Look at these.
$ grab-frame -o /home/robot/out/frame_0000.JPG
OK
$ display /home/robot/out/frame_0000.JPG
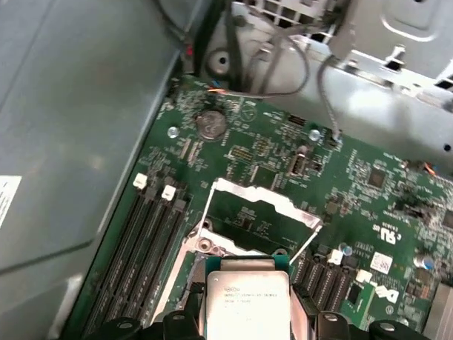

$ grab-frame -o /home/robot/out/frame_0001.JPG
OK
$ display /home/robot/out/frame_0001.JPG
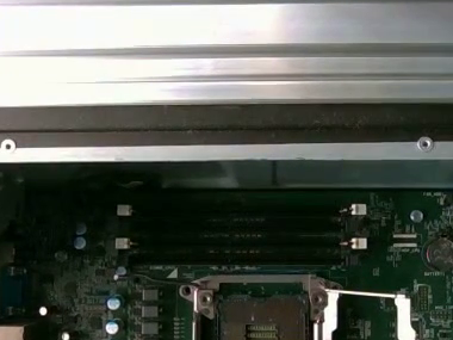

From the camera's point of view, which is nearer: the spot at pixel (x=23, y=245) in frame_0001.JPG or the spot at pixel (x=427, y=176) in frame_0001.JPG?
the spot at pixel (x=427, y=176) in frame_0001.JPG
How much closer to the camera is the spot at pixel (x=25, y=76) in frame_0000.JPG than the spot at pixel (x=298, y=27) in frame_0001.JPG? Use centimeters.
24.7 centimeters
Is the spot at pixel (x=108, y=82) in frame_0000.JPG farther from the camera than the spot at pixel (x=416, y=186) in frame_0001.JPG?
no
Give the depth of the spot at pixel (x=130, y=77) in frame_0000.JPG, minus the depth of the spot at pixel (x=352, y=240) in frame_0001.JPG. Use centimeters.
-11.8 centimeters
